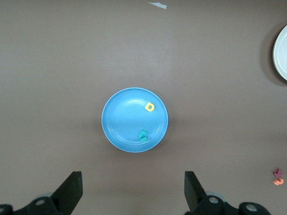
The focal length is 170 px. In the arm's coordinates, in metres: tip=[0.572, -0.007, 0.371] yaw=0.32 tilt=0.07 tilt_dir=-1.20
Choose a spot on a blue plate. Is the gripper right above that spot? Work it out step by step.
Blue plate: pixel (127, 121)
Where the gripper would land: (141, 110)
Gap right in the picture ≈ -0.040 m
Gap up in the picture ≈ -0.033 m
Picture right, in the arm's axes = (cos(yaw), sin(yaw)) = (cos(0.32), sin(0.32)) = (0.949, 0.315)
Picture up, in the arm's axes = (-sin(yaw), cos(yaw)) = (-0.315, 0.949)
Move = gap right × picture right + gap up × picture up = -0.040 × (0.949, 0.315) + (-0.033) × (-0.315, 0.949) = (-0.028, -0.044) m
New position = tip + move = (0.572, -0.007) + (-0.028, -0.044) = (0.544, -0.051) m
Distance to move = √((-0.028)² + (-0.044)²) = 0.052 m
Lined up (within 0.02 m)? 0.052 ≥ 0.02, so no
